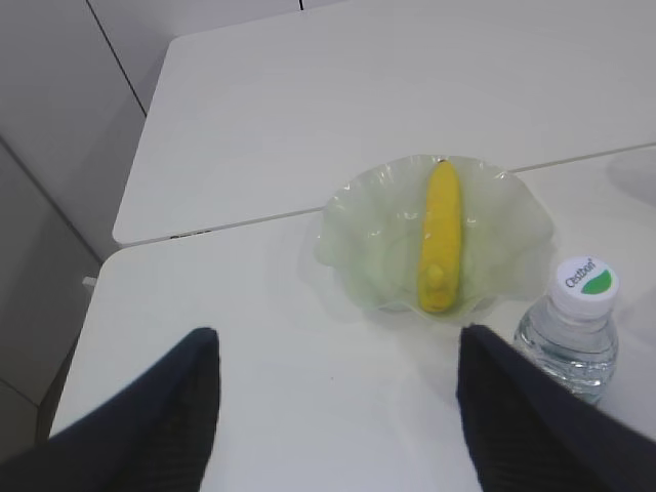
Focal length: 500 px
Measured across, the yellow banana at (438, 276) comes to 3.5 cm.
In this image, the depth of the pale green plate at (370, 241) is roughly 53.9 cm.
Measured from the camera, the yellow banana at (438, 276) is 39.2 cm away.
